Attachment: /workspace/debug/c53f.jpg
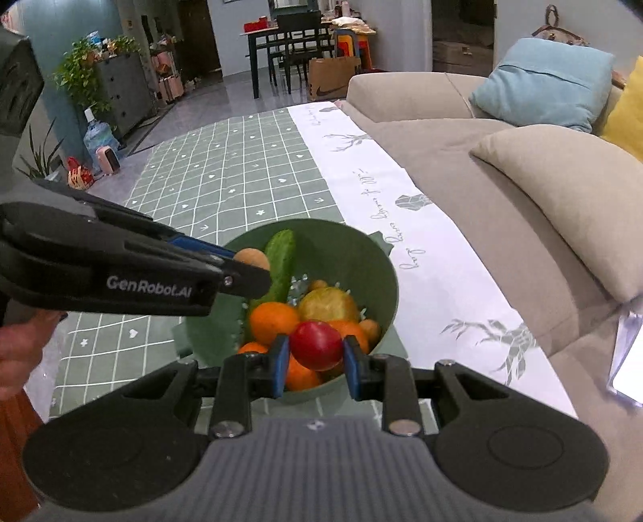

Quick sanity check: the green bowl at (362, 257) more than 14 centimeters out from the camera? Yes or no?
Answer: yes
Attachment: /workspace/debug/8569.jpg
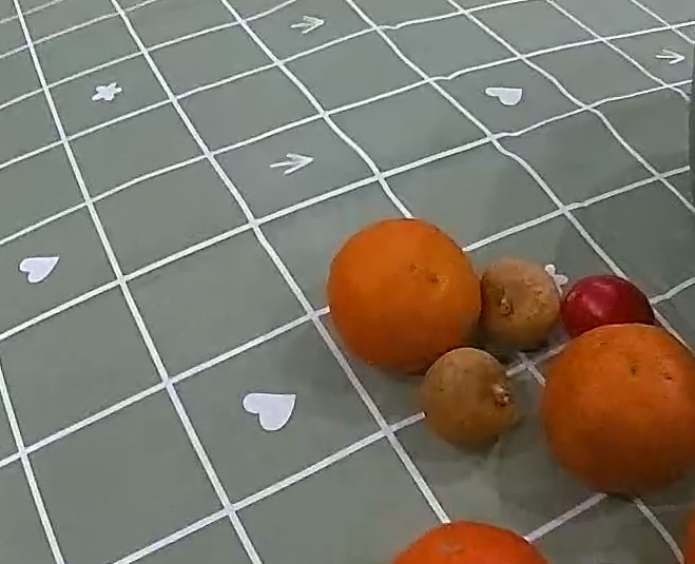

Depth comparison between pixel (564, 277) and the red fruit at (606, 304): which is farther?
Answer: pixel (564, 277)
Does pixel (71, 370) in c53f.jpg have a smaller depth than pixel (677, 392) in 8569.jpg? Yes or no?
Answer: no
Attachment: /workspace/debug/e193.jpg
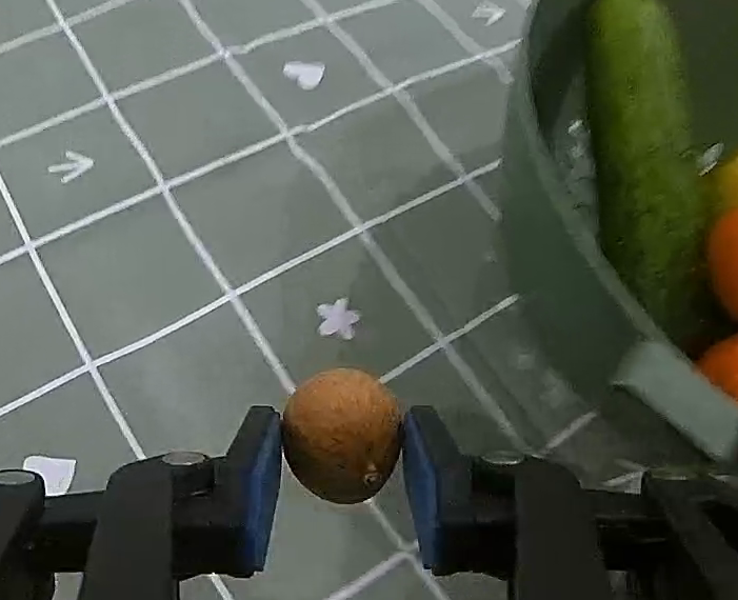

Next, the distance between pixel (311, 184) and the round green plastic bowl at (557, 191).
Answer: 10.7 centimeters
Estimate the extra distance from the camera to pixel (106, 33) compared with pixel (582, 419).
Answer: 3.7 centimeters
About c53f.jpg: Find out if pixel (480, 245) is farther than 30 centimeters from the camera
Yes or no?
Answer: yes
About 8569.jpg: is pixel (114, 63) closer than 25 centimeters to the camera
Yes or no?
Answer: no
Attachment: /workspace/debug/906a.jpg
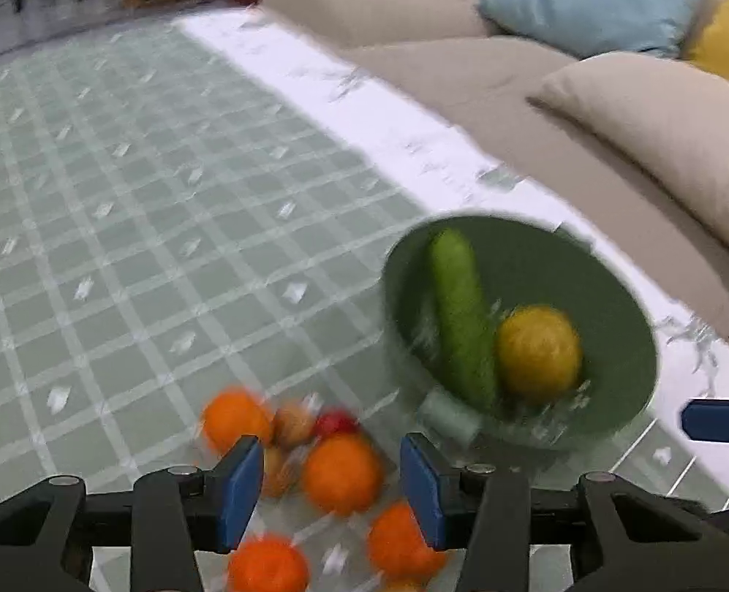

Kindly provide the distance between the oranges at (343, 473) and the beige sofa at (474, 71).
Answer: 71.3 centimeters
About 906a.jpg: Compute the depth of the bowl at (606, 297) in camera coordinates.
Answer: 37.8 centimeters
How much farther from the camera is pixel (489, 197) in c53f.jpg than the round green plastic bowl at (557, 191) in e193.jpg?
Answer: 26.2 centimeters
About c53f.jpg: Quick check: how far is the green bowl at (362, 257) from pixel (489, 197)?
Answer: 30.8 centimeters
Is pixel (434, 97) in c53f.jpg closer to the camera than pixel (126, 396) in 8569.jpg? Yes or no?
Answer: no
